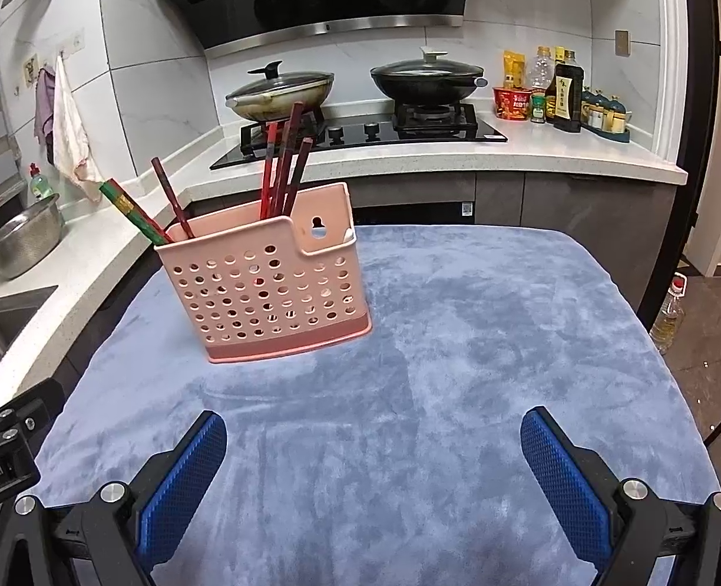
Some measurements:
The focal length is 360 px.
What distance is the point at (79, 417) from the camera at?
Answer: Its depth is about 319 millimetres.
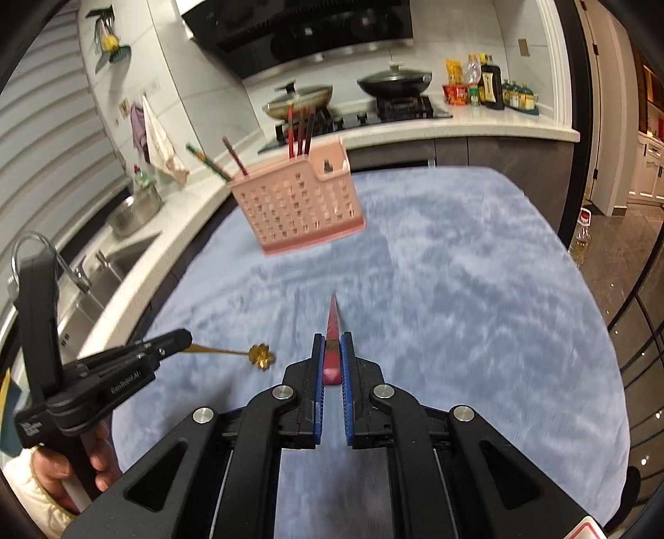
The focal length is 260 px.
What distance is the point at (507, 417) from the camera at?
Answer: Its depth is about 159 millimetres.
